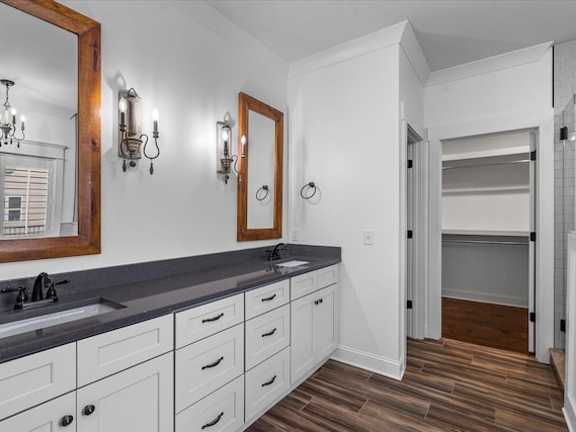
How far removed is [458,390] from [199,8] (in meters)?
3.34

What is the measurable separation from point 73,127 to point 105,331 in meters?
1.08

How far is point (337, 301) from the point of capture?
299 centimetres

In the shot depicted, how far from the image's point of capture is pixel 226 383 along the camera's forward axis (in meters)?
1.79

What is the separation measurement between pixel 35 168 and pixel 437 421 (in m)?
2.69

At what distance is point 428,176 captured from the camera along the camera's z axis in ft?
11.6

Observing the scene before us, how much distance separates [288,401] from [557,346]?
2476 mm

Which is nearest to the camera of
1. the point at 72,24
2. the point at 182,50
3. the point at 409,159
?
the point at 72,24

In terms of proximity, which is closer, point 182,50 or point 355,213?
point 182,50

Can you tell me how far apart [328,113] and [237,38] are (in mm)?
1009

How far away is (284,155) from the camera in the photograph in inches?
131

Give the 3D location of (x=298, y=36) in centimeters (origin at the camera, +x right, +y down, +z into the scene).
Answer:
(8, -152, 284)

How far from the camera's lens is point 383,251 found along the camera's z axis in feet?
9.17

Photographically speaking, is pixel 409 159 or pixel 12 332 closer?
pixel 12 332

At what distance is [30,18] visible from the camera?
1.55 metres

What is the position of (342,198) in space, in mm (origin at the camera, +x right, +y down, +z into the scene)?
(489, -155, 3010)

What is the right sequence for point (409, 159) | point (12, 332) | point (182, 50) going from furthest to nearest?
point (409, 159)
point (182, 50)
point (12, 332)

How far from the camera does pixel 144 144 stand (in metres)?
2.00

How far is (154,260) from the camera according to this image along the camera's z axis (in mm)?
2074

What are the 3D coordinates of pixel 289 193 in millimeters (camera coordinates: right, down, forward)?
(8, -225, 3363)

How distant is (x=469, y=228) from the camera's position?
5.11 metres

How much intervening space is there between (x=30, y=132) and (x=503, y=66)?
3.78 m

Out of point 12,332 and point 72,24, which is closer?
point 12,332
